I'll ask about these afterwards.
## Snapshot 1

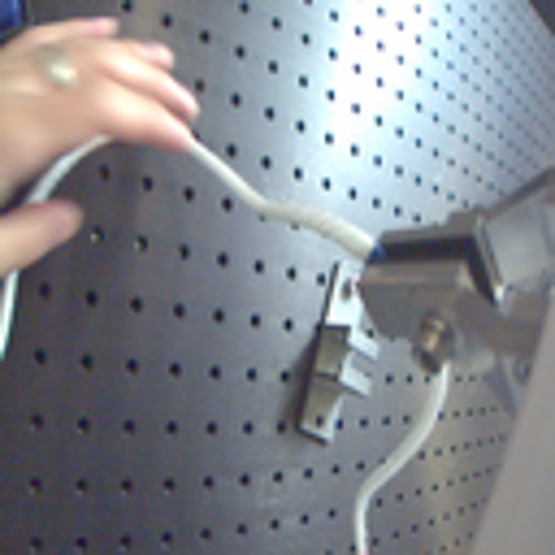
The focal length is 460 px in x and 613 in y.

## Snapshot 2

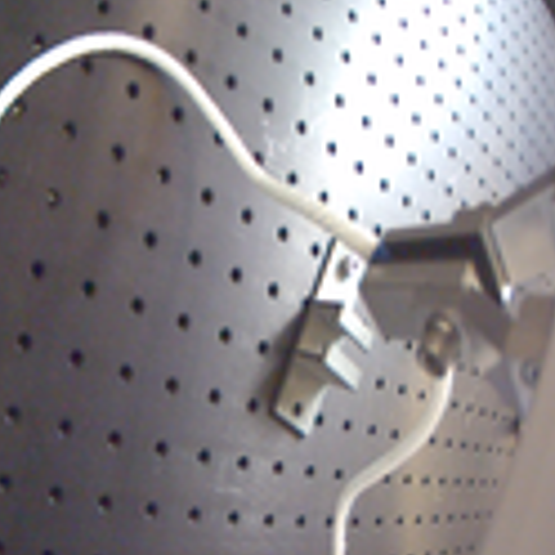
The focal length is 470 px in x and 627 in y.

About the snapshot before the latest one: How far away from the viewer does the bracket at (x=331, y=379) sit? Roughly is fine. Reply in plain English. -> Close to 28cm.
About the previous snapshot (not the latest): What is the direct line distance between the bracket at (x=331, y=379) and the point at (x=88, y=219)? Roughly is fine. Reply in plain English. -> The distance is about 16cm.
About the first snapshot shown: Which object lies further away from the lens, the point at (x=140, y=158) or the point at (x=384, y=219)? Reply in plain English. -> The point at (x=384, y=219) is the farther one.
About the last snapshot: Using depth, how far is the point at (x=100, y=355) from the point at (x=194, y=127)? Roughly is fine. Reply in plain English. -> The distance is about 10cm.
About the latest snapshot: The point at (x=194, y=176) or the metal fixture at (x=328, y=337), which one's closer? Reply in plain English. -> Closer: the point at (x=194, y=176)
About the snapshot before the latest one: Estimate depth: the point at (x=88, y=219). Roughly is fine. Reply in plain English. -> Somewhere near 22cm.
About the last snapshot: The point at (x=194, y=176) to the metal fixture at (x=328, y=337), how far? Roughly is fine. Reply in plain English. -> Estimated: 10cm.
